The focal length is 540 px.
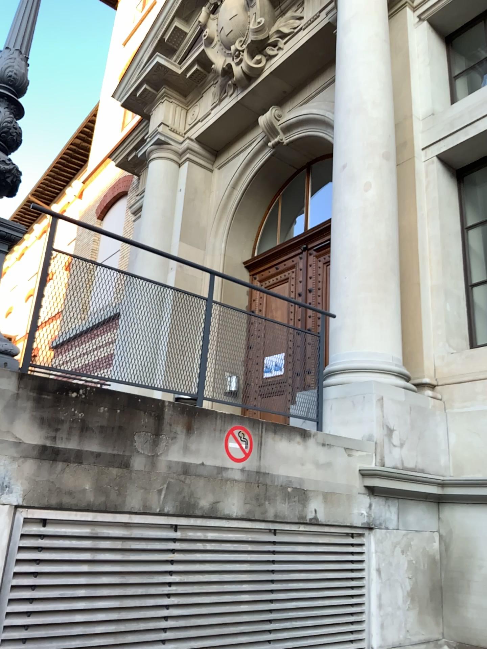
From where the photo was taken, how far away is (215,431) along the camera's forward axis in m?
2.93

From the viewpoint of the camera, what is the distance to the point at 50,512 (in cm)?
232

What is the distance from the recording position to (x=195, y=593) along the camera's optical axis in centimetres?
268

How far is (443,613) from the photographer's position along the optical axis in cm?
364

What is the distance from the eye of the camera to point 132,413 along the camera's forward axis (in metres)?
2.63

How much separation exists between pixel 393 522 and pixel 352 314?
157cm

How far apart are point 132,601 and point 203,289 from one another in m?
1.88

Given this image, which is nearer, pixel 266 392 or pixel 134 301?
pixel 134 301

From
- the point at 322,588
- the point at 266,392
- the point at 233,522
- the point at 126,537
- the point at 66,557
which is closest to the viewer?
the point at 66,557

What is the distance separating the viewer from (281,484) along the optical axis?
3.13 metres

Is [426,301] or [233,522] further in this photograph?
[426,301]

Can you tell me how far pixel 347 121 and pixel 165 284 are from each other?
265 centimetres

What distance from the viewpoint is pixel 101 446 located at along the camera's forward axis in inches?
98.6

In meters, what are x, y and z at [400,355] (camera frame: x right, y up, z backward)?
(1.27, -0.30, -4.36)

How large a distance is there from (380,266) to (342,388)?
3.84ft

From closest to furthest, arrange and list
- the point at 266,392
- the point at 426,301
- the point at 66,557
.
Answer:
the point at 66,557
the point at 266,392
the point at 426,301

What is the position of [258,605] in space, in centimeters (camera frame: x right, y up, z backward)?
(9, -154, -289)

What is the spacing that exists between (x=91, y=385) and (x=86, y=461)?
34cm

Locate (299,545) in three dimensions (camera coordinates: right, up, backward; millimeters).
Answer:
(330, -1324, -3150)

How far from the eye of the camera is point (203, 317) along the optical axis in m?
3.56

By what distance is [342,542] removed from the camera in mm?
3363

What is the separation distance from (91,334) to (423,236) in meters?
3.23

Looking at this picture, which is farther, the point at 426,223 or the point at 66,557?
the point at 426,223
